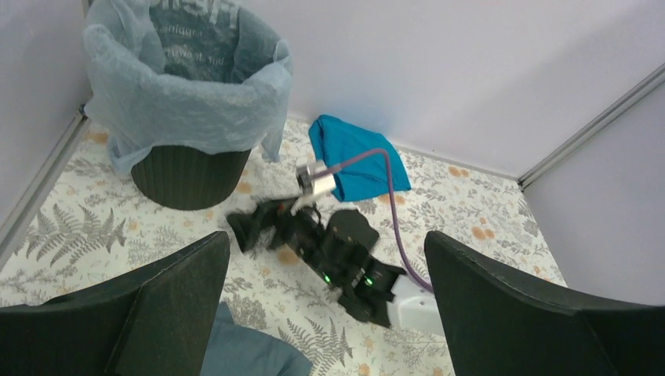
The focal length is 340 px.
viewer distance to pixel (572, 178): 95.6 centimetres
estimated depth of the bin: 49.6 centimetres
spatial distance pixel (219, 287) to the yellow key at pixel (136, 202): not visible
